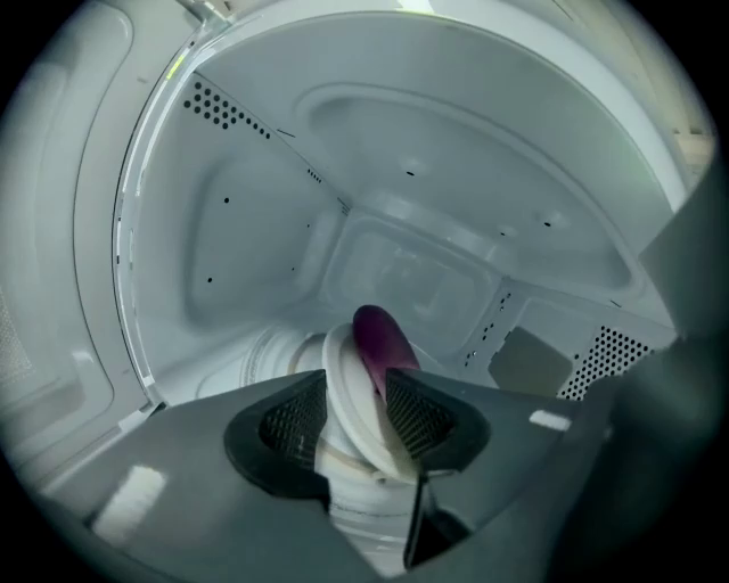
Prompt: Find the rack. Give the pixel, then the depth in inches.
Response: I don't see any rack in this image.

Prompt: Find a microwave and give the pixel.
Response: (x=262, y=228)

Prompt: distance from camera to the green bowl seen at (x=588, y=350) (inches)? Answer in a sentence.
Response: This photo doesn't show any green bowl.

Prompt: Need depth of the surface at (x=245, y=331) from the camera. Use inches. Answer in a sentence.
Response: That's 5.9 inches.

